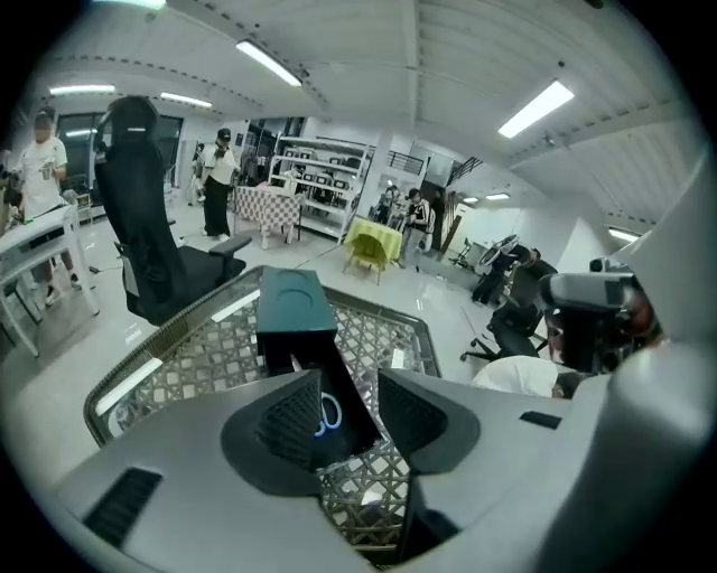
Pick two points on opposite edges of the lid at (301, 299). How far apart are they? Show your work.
True span ≈ 14.3 cm
Endpoints: (260, 301), (326, 299)
Span in pixels = √((326 - 260)² + (301 - 299)²) = 66 px
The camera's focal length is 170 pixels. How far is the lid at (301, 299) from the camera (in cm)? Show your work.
Depth = focal length · true span / span in pixels = 170 · 14.3 / 66 = 36.8 cm
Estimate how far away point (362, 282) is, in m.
2.180
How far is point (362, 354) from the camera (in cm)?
38.1
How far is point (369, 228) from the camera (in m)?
1.748
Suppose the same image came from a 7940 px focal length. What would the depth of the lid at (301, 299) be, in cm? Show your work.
Depth = focal length · true span / span in pixels = 7940 · 14.3 / 66 = 1720.3 cm
